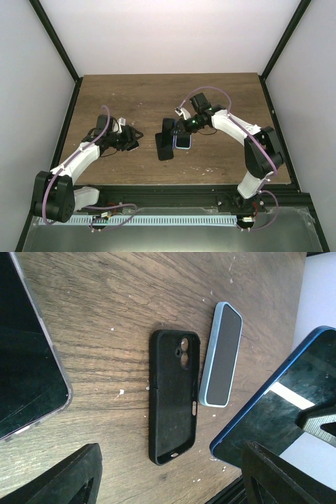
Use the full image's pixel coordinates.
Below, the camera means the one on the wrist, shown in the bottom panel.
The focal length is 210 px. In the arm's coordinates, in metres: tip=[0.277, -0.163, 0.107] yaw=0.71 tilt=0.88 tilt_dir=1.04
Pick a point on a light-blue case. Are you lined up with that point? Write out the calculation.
Light-blue case: at (222, 354)
Going straight down, the gripper lands at: (75, 410)
Gap right in the picture ~ 0.212 m
Gap up in the picture ~ 0.032 m
Picture right, in the arm's axes = (cos(yaw), sin(yaw)) = (cos(0.71), sin(0.71)) = (0.758, 0.652)
Picture up, in the arm's axes = (-sin(yaw), cos(yaw)) = (-0.652, 0.758)
Move = gap right * picture right + gap up * picture up = 0.212 * (0.758, 0.652) + 0.032 * (-0.652, 0.758) = (0.140, 0.162) m
Goal = tip + move = (0.277, -0.163) + (0.140, 0.162) = (0.417, -0.001) m
Distance to move = sqrt(0.140**2 + 0.162**2) = 0.214 m
Lined up (within 0.02 m)? 0.214 >= 0.02, so no
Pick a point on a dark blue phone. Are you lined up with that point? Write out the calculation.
Dark blue phone: at (278, 409)
Going straight down, the gripper lands at: (75, 410)
Gap right in the picture ~ 0.129 m
Gap up in the picture ~ -0.009 m
Picture right, in the arm's axes = (cos(yaw), sin(yaw)) = (cos(0.71), sin(0.71)) = (0.758, 0.652)
Picture up, in the arm's axes = (-sin(yaw), cos(yaw)) = (-0.652, 0.758)
Move = gap right * picture right + gap up * picture up = 0.129 * (0.758, 0.652) + (-0.009) * (-0.652, 0.758) = (0.104, 0.077) m
Goal = tip + move = (0.277, -0.163) + (0.104, 0.077) = (0.381, -0.086) m
Distance to move = sqrt(0.104**2 + 0.077**2) = 0.129 m
Lined up (within 0.02 m)? 0.129 >= 0.02, so no
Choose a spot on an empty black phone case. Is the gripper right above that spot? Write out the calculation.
Empty black phone case: at (173, 396)
Going straight down, the gripper lands at: (75, 410)
Gap right in the picture ~ 0.113 m
Gap up in the picture ~ -0.013 m (measured in the arm's xy plane; from this camera angle, the point appears above the landing spot)
Picture right, in the arm's axes = (cos(yaw), sin(yaw)) = (cos(0.71), sin(0.71)) = (0.758, 0.652)
Picture up, in the arm's axes = (-sin(yaw), cos(yaw)) = (-0.652, 0.758)
Move = gap right * picture right + gap up * picture up = 0.113 * (0.758, 0.652) + (-0.013) * (-0.652, 0.758) = (0.094, 0.064) m
Goal = tip + move = (0.277, -0.163) + (0.094, 0.064) = (0.371, -0.099) m
Distance to move = sqrt(0.094**2 + 0.064**2) = 0.114 m
Lined up (within 0.02 m)? 0.114 >= 0.02, so no
